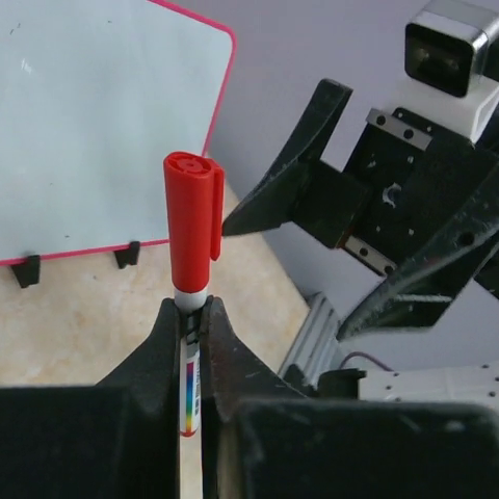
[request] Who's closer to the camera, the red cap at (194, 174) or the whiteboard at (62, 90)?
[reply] red cap
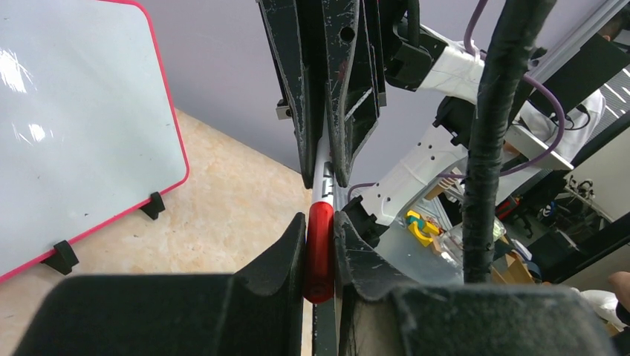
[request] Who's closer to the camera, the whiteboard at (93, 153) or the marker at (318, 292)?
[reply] marker
